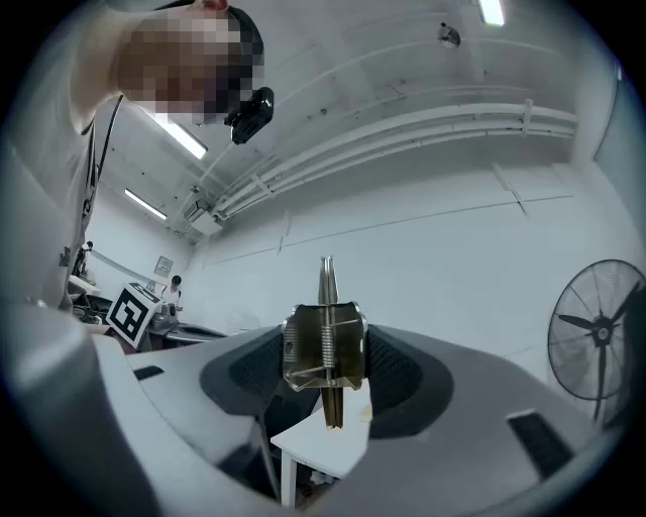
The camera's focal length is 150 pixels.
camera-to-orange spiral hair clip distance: No orange spiral hair clip in this image.
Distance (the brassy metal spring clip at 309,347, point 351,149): 1.6m.
